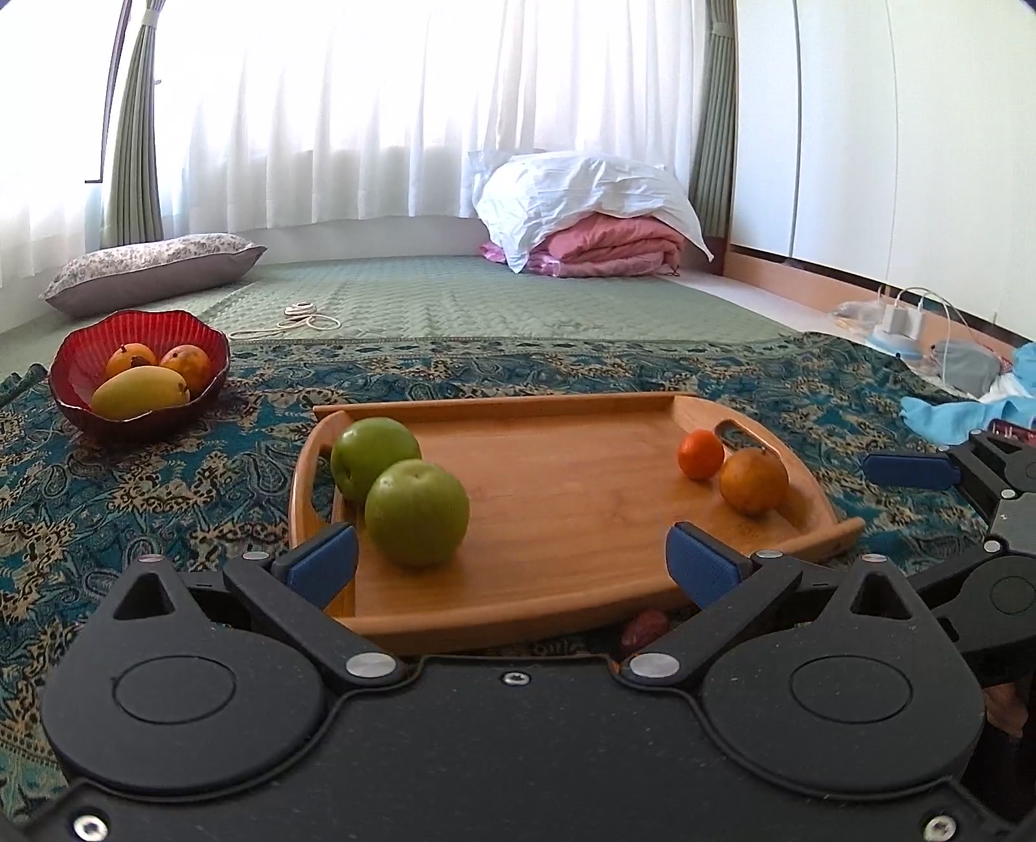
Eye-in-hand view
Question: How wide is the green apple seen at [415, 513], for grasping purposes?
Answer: 0.056 m.

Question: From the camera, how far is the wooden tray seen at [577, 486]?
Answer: 0.347 m.

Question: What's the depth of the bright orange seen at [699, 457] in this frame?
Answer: 0.350 m.

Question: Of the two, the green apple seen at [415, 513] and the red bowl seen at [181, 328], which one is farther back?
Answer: The red bowl.

